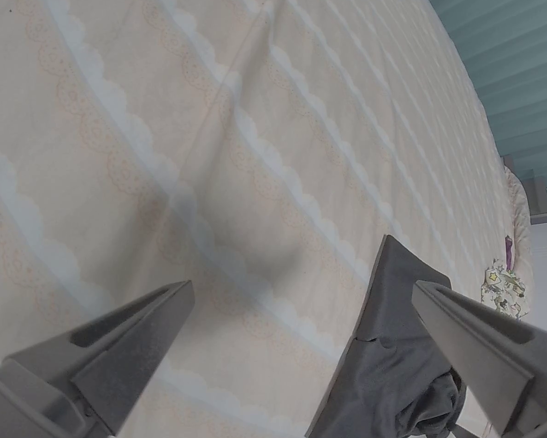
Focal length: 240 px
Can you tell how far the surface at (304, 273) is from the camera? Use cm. 18.8cm
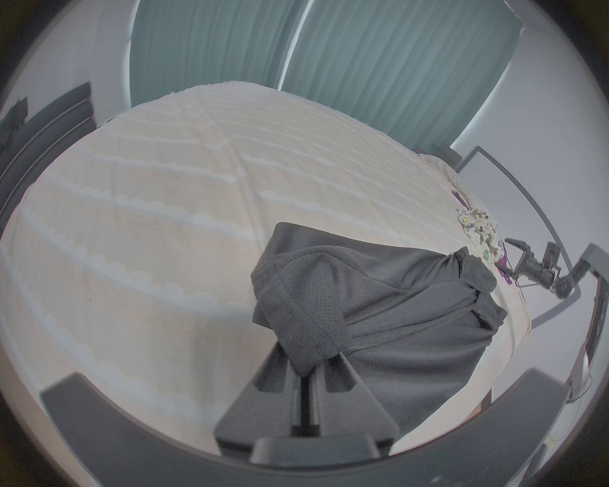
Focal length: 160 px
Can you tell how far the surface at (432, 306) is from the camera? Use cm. 17.0cm
